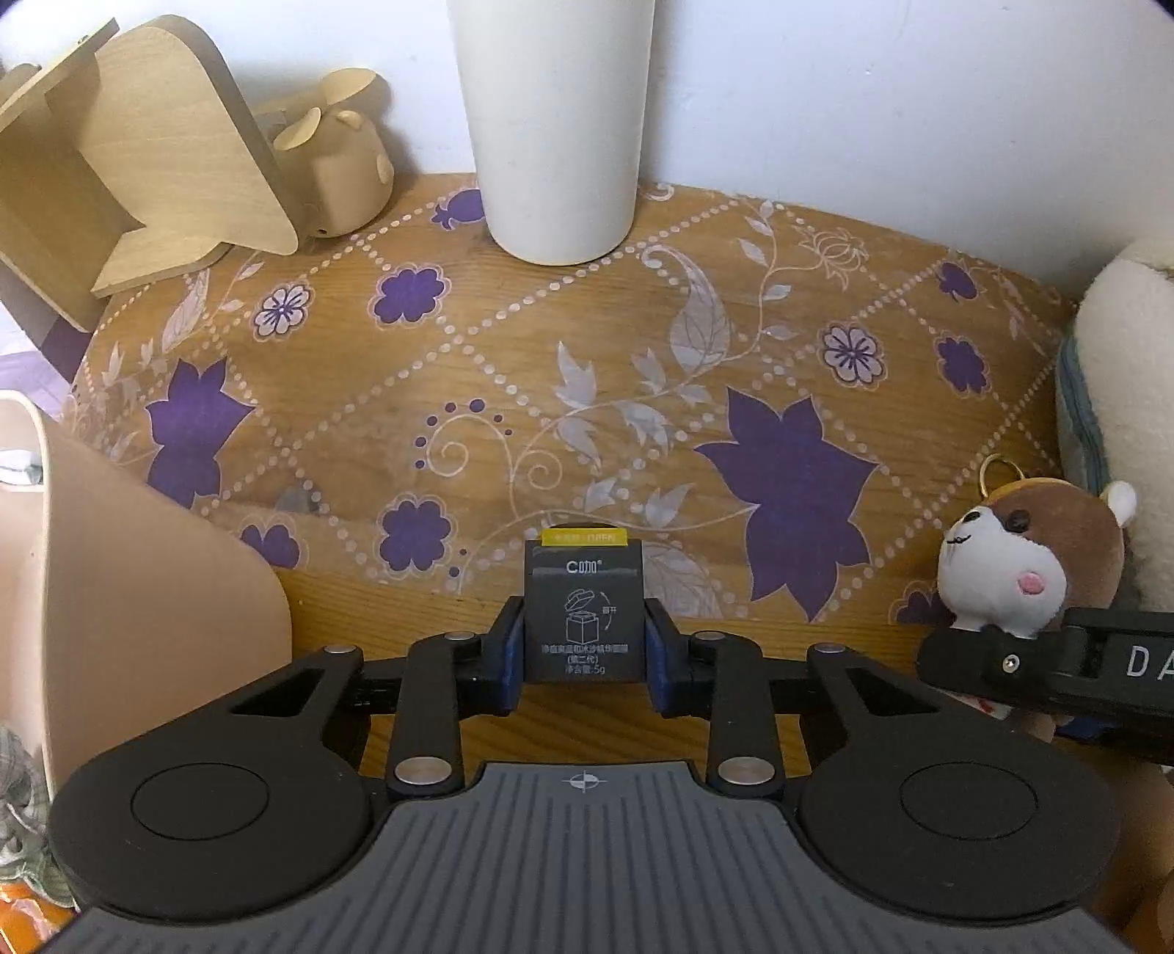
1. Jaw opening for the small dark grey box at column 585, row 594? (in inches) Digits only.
1.1
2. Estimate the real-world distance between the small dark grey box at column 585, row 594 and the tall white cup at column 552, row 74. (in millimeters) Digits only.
147
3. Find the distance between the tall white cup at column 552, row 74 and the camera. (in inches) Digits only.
5.0
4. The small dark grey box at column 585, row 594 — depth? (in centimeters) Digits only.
13.2
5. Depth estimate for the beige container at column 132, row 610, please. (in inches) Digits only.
3.0
